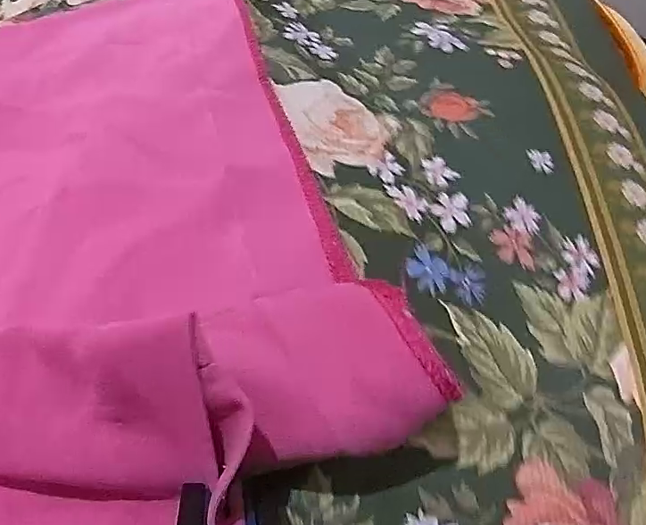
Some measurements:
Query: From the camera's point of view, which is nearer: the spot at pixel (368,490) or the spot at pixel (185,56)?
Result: spot at pixel (368,490)
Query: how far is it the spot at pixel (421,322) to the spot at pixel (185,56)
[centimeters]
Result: 13.4
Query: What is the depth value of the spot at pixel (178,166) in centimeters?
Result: 16.6
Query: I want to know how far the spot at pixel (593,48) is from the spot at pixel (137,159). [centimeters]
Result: 22.9
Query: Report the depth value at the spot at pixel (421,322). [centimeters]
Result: 15.5
